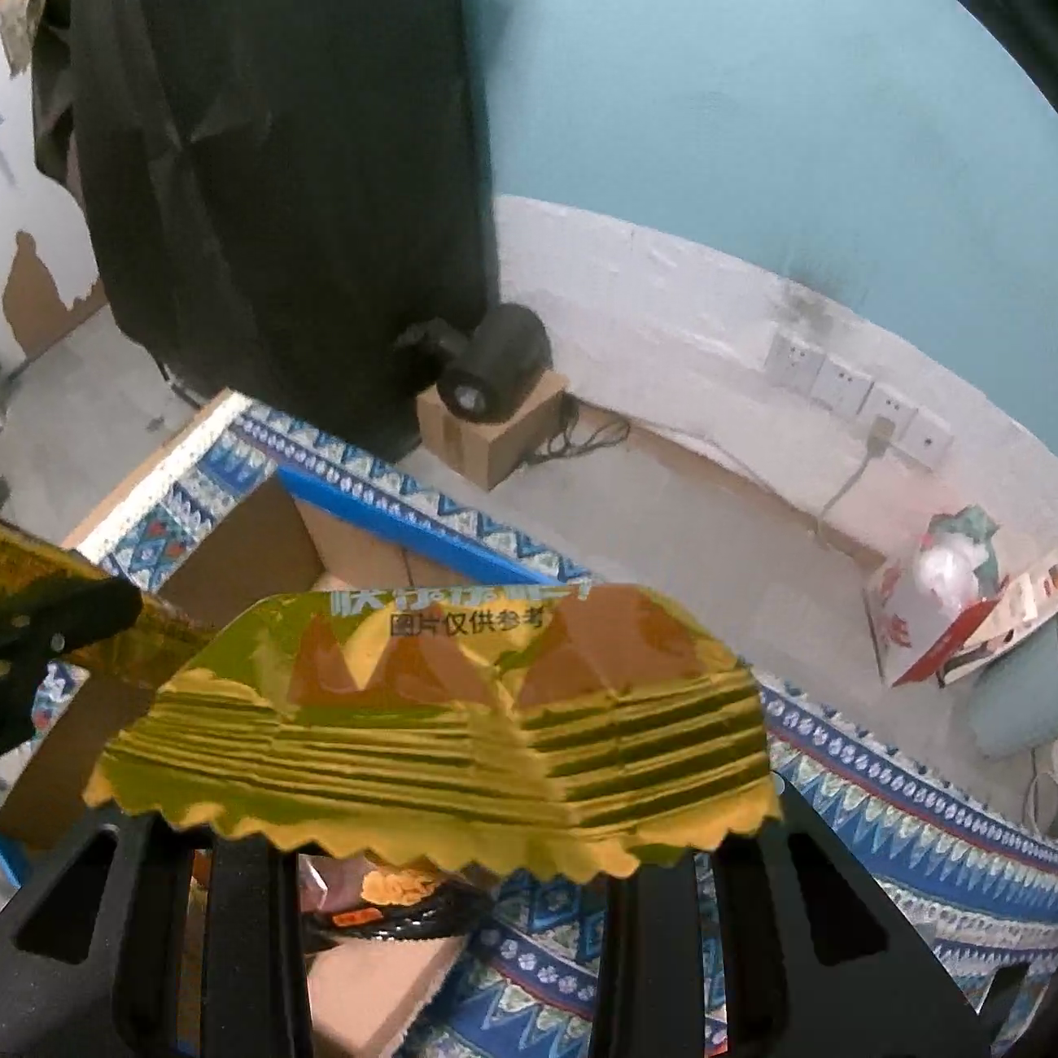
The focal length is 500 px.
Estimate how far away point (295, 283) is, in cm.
54.5
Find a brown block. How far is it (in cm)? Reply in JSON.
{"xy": [491, 432], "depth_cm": 79.6}
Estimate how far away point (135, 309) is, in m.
0.577
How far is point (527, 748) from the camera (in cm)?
6.1
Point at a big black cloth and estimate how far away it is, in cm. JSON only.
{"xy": [280, 204], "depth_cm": 45.8}
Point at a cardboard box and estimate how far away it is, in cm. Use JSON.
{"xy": [247, 554], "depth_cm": 29.8}
